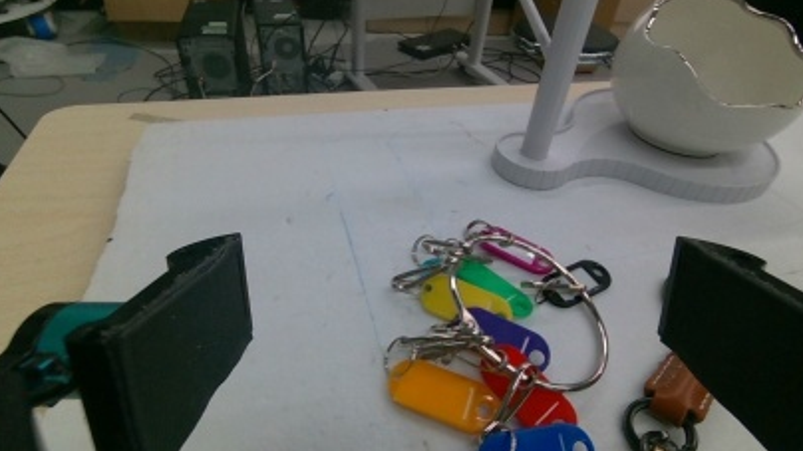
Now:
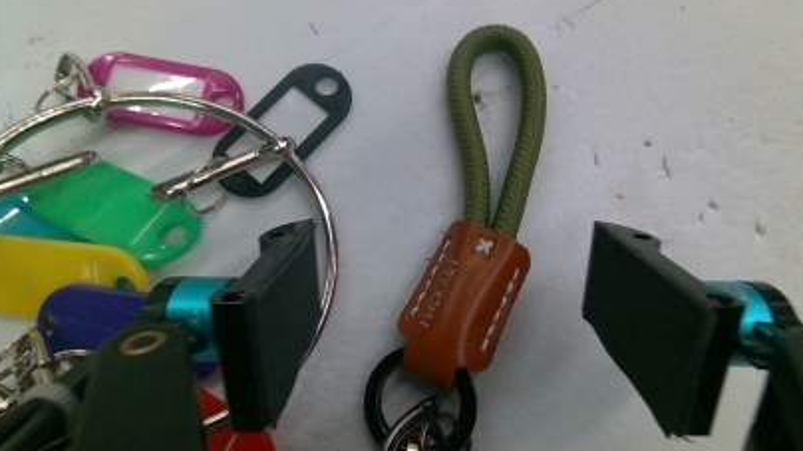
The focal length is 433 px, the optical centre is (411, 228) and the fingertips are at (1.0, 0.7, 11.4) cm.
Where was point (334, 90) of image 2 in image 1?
[602, 275]
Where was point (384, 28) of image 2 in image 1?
[626, 258]
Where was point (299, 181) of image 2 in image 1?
[585, 307]
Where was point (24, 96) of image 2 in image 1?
[448, 231]
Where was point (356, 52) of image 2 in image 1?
[611, 264]
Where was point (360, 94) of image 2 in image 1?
[614, 282]
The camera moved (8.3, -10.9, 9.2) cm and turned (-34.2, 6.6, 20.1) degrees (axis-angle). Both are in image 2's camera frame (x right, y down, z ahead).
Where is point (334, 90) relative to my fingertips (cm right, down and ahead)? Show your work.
Match in image 1: (602, 275)
Lens distortion: small
With the camera's turn undone = (602, 275) rotated by (34.2, -6.6, -20.1) degrees = (527, -66)
Parallax in x = 527 - 334 = 193 px
Pixels from centre = 527 - 411 = 116 px
Depth = (focal length × move right - pixels from centre × move ahead) / parallax = (433 × 8.3 - 116 × 9.2) / 193 = (3593.9 - 1067.2) / 193 = 2526.7 / 193 = 13.1 cm
Right of the camera = (x - centre x) × depth / focal length = (334 - 411) × 13.1 / 433 = -2.3 cm
Down from the camera = (y - centre y) × depth / focal length = (90 - 228) × 13.1 / 433 = -4.2 cm
From the fingertips = (right, down, depth) - fingertips = (-2.3, -4.2, 13.1) - (1.0, 0.7, 11.4) = (-3.3, -4.9, 1.7) cm
Between the fingers? no
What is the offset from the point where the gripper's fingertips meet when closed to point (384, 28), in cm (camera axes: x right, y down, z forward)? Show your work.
Match in image 1: (626, 258)
Lens distortion: small
With the camera's turn undone = (626, 258) rotated by (34.2, -6.6, -20.1) degrees = (550, -99)
Parallax in x = 550 - 384 = 166 px
Pixels from centre = 550 - 411 = 139 px
Depth = (focal length × move right - pixels from centre × move ahead) / parallax = (433 × 8.3 - 139 × 9.2) / 166 = (3593.9 - 1278.8) / 166 = 2315.1 / 166 = 13.9 cm
Right of the camera = (x - centre x) × depth / focal length = (384 - 411) × 13.9 / 433 = -0.9 cm
Down from the camera = (y - centre y) × depth / focal length = (28 - 228) × 13.9 / 433 = -6.4 cm
From the fingertips = (right, down, depth) - fingertips = (-0.9, -6.4, 13.9) - (1.0, 0.7, 11.4) = (-1.9, -7.1, 2.5) cm
Between the fingers? no
